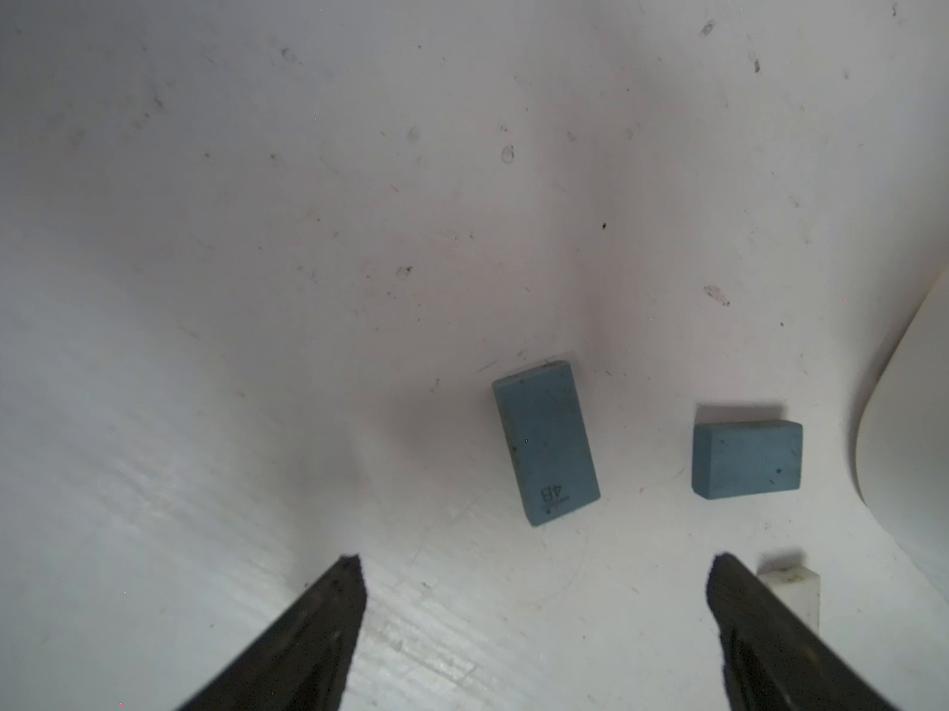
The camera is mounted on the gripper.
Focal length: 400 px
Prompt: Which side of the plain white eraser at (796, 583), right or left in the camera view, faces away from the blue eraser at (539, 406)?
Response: right

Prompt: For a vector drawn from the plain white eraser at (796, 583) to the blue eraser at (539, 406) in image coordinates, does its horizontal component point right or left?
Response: left

